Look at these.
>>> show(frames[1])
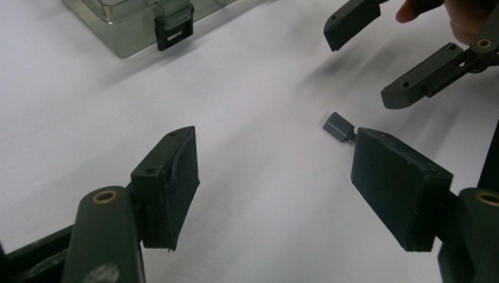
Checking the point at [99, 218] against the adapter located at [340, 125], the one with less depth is the point at [99, 218].
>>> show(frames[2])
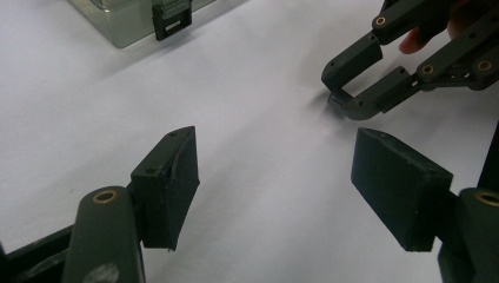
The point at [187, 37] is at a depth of 7in.
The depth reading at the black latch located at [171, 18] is 6in.
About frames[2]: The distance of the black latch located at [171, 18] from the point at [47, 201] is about 5in.
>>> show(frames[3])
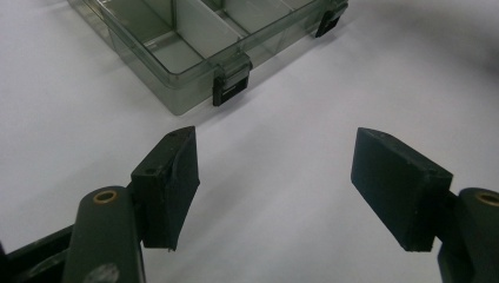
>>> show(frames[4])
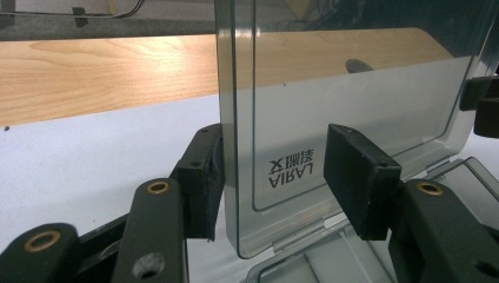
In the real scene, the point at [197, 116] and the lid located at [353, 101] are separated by 4in, point to point.
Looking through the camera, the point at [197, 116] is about 7in away.
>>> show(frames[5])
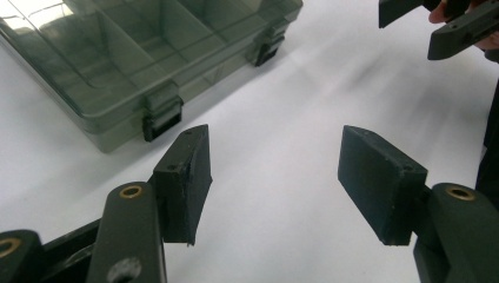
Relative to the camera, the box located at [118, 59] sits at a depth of 7in.
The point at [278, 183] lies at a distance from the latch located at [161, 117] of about 4in.
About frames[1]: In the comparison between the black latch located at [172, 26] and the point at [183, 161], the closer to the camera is the point at [183, 161].
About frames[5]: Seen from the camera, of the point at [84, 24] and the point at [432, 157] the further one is the point at [432, 157].
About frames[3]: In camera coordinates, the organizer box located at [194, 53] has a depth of 7in.
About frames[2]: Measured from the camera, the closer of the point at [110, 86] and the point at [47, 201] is the point at [47, 201].
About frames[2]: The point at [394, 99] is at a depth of 6in.
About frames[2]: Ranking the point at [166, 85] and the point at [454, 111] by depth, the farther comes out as the point at [454, 111].
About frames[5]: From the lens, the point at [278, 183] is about 7in away.
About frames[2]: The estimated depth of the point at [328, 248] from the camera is 6in.
